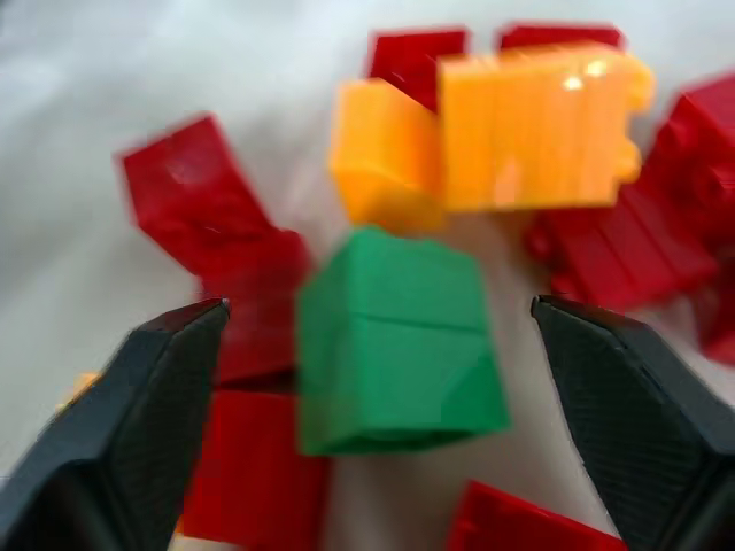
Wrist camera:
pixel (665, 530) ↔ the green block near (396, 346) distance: 49 mm
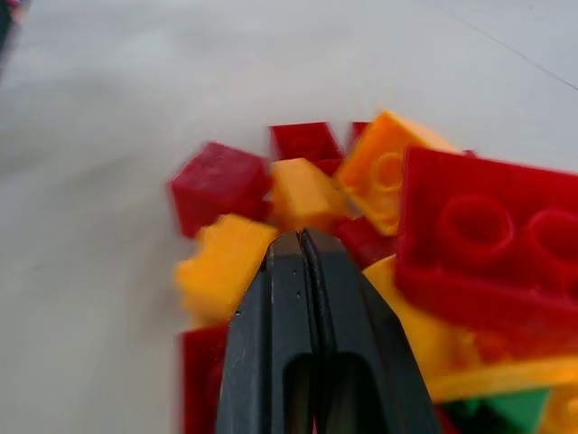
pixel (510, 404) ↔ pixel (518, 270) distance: 36 mm
